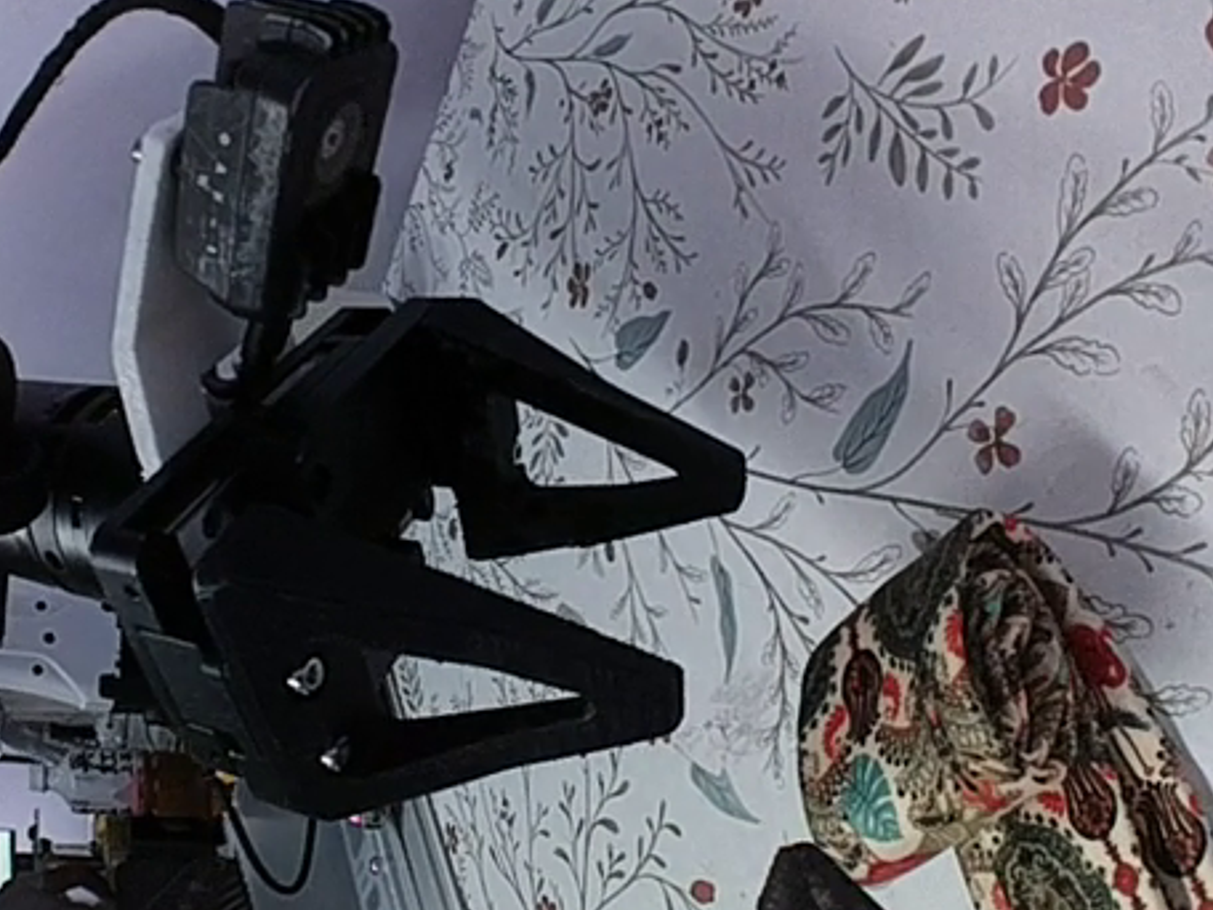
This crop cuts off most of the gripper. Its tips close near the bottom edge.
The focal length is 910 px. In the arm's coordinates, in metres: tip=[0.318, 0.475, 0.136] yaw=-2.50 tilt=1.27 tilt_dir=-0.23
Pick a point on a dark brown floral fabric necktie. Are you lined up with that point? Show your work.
Dark brown floral fabric necktie: at (982, 727)
Spot straight below the gripper: (940, 821)
Error right in the picture ~ 0.013 m
Error up in the picture ~ 0.014 m
Picture right, in the arm's axes = (cos(yaw), sin(yaw)) = (cos(-2.50), sin(-2.50)) = (-0.801, -0.598)
Picture up, in the arm's axes = (-sin(yaw), cos(yaw)) = (0.598, -0.801)
Move = error right * picture right + error up * picture up = 0.013 * (-0.801, -0.598) + 0.014 * (0.598, -0.801) = (-0.002, -0.019) m
New position = tip + move = (0.318, 0.475) + (-0.002, -0.019) = (0.316, 0.456) m
Length of the move = sqrt((-0.002)**2 + (-0.019)**2) = 0.019 m
Lined up (within 0.02 m)? 0.019 < 0.02, so yes
